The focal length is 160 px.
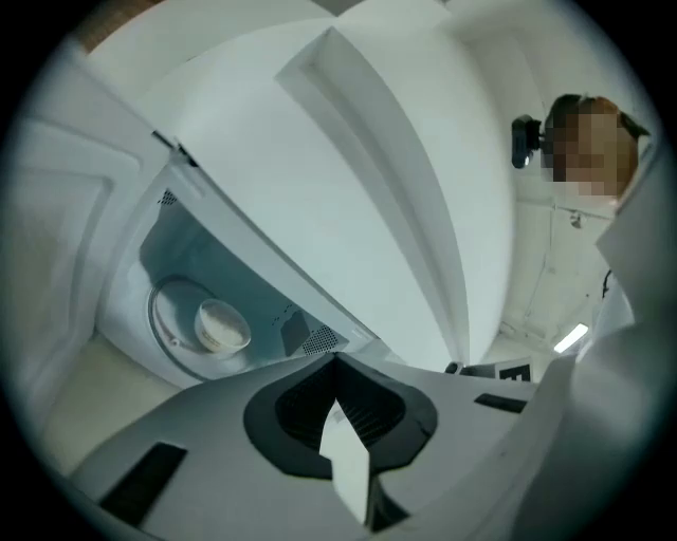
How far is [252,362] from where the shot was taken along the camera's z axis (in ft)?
0.83

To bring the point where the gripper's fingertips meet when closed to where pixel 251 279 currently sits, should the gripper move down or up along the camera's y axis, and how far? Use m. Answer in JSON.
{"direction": "up", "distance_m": 0.030}

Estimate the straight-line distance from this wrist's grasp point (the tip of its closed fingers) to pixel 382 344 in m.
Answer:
0.15

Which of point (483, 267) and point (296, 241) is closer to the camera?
point (296, 241)

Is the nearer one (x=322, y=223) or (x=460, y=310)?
(x=322, y=223)

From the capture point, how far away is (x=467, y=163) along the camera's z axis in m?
0.45

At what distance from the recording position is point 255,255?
133mm

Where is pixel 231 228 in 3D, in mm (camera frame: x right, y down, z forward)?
(-89, -35, 117)

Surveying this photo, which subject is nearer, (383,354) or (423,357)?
(383,354)

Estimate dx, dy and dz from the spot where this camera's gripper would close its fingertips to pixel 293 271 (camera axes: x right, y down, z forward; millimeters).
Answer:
(-51, -53, 42)

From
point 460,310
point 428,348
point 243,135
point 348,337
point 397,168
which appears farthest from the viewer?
point 428,348

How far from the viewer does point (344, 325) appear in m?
0.20

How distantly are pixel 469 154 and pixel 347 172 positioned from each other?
53.2cm

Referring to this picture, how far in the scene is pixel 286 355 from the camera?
0.28m

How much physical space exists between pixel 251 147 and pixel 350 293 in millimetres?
524

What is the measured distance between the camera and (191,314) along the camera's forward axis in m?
0.21

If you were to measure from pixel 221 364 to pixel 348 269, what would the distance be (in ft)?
1.38

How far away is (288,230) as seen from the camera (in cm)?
40.6

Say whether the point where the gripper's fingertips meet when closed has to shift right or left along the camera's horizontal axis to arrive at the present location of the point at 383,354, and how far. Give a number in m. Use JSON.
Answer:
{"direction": "right", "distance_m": 0.061}

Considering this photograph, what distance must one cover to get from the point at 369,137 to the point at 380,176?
0.442ft

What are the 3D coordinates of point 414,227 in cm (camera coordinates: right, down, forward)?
(31.7, -17.7, 61.0)

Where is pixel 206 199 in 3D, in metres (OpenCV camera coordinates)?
(-0.105, -0.058, 0.101)

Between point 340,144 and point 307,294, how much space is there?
45.9cm

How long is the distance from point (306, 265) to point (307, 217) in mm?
138

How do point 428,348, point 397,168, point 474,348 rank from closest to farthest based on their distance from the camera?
point 397,168 < point 428,348 < point 474,348

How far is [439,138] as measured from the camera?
1.175 ft

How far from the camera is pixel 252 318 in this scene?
370mm
